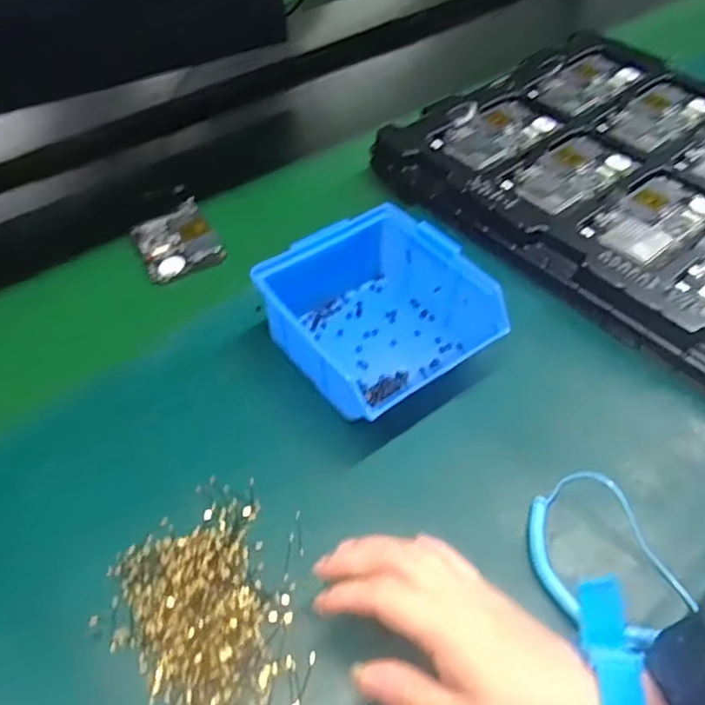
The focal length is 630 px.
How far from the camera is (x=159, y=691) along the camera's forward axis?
0.32 meters

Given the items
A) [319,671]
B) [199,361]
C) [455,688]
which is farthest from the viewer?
[199,361]

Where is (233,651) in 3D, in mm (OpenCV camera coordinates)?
(-62, 155, 327)

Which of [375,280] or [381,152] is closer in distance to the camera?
[375,280]

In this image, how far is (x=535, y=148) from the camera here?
57.7cm

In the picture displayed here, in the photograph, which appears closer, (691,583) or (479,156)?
(691,583)

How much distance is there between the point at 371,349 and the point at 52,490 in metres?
0.23

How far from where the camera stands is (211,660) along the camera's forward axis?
323mm

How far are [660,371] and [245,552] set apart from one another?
305mm

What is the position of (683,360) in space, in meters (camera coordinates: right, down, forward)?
(0.230, 0.005, 0.438)

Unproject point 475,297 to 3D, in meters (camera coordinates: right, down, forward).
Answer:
(0.084, -0.037, 0.430)

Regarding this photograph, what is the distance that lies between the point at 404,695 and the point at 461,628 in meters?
0.04

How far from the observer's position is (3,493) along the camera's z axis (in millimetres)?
399

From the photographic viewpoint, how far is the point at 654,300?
0.45 m

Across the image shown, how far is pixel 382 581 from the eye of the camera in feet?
0.96

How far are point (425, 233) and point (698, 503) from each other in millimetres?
247

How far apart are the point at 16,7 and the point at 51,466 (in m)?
0.38

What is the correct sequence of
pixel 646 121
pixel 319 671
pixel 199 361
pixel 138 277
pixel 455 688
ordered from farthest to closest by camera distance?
1. pixel 646 121
2. pixel 138 277
3. pixel 199 361
4. pixel 319 671
5. pixel 455 688

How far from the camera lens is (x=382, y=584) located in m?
0.29

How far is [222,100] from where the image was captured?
2.505ft

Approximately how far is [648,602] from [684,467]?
0.10 metres

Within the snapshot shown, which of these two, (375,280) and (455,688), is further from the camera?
(375,280)

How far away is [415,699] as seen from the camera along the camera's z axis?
0.868 ft
